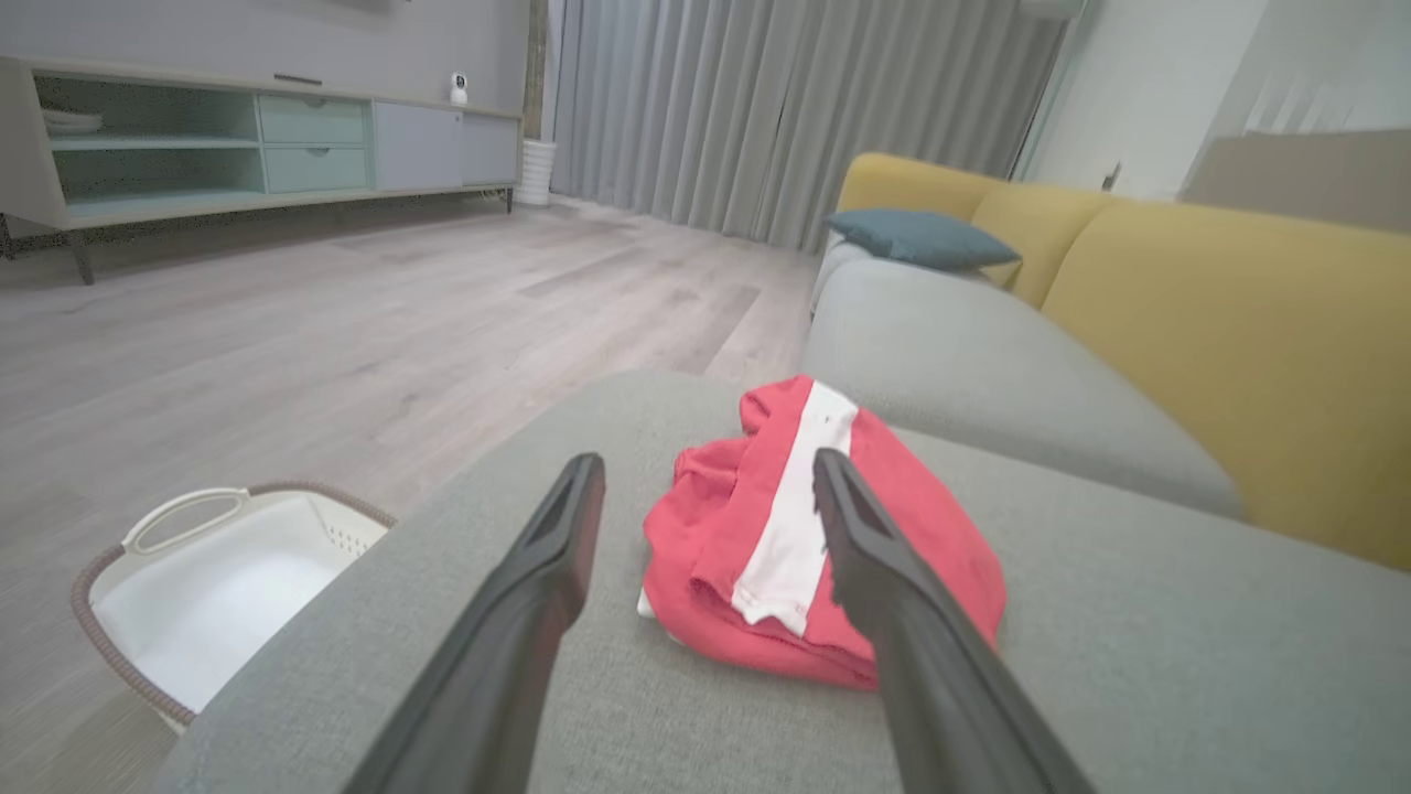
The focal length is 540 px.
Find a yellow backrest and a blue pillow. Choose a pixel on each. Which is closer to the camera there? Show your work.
Yellow backrest: pixel (1241, 307), depth: about 79.8 cm
Blue pillow: pixel (933, 240), depth: about 165.6 cm
Compare the depths: 79.8 < 165.6
Closer to the camera: yellow backrest
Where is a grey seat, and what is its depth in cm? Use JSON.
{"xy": [1207, 643], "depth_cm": 30.3}
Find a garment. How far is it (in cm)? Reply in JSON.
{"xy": [736, 588], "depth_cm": 26.2}
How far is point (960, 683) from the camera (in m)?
0.060
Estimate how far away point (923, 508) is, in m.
0.315
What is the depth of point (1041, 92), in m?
3.056
